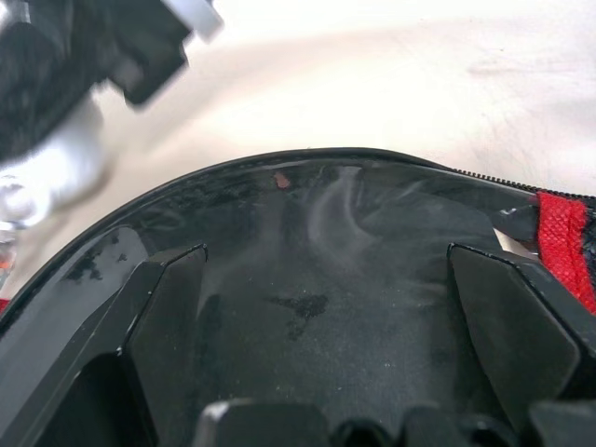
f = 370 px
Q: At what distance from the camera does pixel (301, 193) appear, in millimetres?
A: Close to 131 mm.
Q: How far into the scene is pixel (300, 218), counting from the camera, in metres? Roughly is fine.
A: About 0.12 m from the camera.
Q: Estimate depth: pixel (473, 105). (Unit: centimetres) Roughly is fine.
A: Looks like 18 cm.
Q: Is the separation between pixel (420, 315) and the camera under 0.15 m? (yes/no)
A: Yes.
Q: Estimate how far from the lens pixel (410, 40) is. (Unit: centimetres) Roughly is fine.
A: The depth is 22 cm.
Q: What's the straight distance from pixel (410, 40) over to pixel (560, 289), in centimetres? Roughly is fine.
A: Roughly 20 cm in a straight line.
